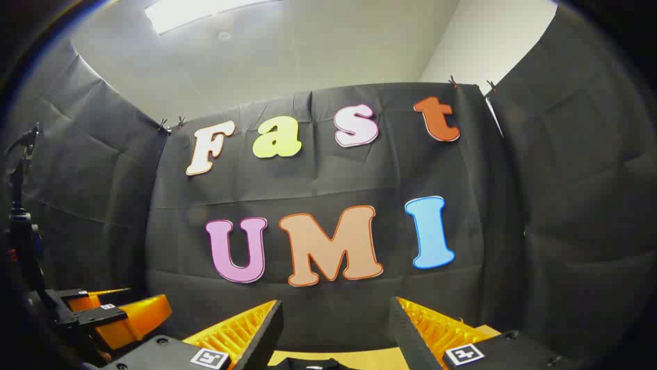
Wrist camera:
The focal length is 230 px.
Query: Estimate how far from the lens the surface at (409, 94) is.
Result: I'd estimate 109.7 cm.
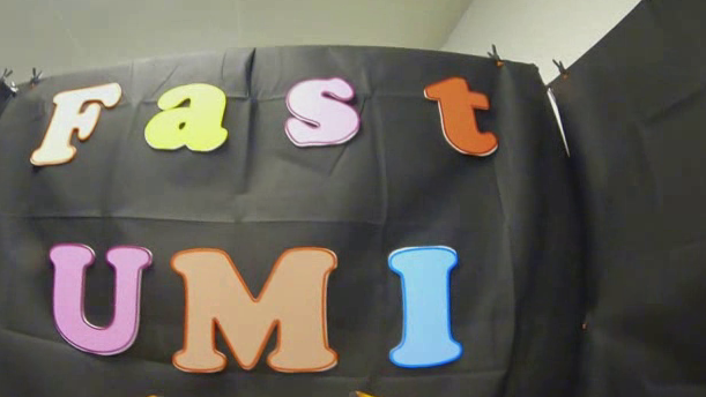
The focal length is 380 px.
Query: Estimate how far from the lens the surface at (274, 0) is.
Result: I'd estimate 206.3 cm.
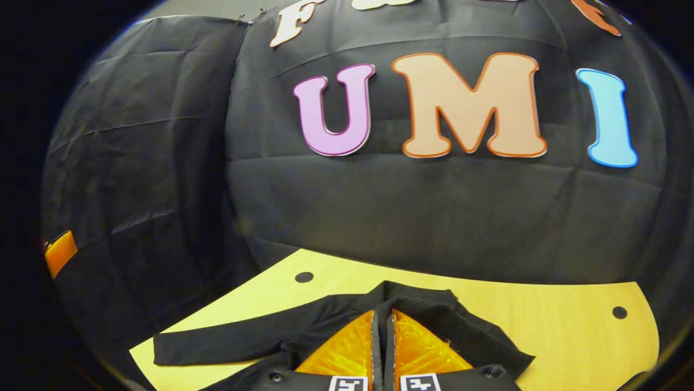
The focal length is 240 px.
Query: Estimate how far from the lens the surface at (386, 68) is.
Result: I'd estimate 55.8 cm.
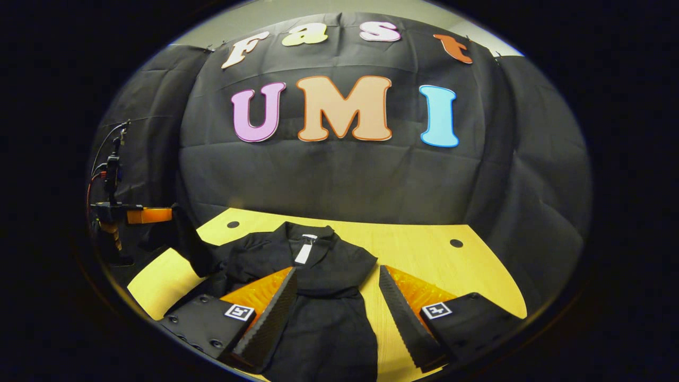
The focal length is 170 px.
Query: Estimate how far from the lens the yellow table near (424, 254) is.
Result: I'd estimate 47.0 cm.
